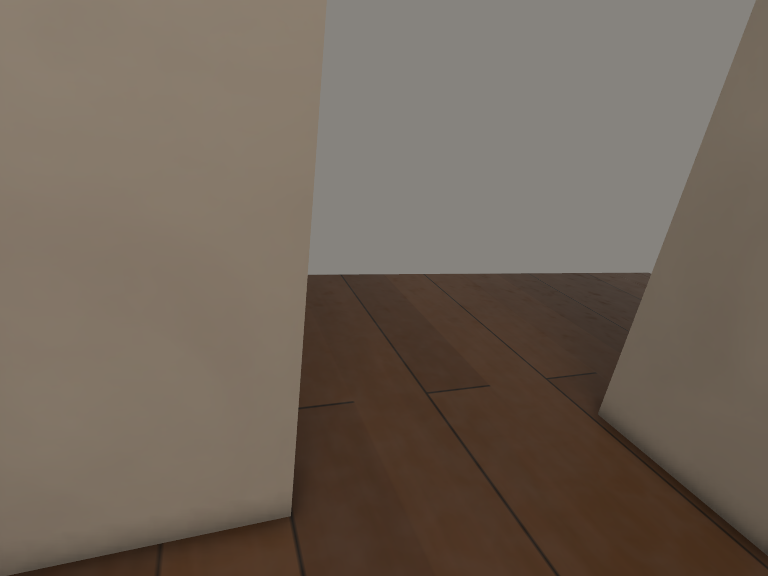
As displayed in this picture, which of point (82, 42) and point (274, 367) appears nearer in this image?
point (82, 42)

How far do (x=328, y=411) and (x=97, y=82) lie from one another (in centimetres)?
55.2

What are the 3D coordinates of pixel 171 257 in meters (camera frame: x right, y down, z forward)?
(-0.177, -0.025, 0.363)

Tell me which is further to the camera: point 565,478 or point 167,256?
point 565,478

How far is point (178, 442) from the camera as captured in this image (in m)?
0.434

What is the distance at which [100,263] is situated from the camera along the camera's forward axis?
13.62 inches

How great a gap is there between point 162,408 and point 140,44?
12.10 inches

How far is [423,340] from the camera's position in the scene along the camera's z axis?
991 millimetres

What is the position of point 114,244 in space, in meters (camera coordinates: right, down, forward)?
(-0.213, -0.034, 0.344)

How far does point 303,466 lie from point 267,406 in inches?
7.60

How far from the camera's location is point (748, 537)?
1.918 feet

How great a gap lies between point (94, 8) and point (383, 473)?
22.85 inches

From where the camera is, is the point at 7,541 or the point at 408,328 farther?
the point at 408,328

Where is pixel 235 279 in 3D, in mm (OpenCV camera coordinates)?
(-133, -8, 389)

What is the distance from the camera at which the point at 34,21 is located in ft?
0.912

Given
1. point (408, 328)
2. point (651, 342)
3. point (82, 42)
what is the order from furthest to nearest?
point (408, 328) > point (651, 342) > point (82, 42)

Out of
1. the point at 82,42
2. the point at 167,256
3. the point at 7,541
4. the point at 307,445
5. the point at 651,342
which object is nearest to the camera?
the point at 82,42

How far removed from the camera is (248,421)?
453 millimetres

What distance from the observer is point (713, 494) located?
24.60 inches

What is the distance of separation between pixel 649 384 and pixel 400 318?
21.51 inches

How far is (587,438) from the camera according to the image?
740 mm

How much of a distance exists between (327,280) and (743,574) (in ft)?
3.318

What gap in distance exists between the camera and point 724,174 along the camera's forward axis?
0.604 m
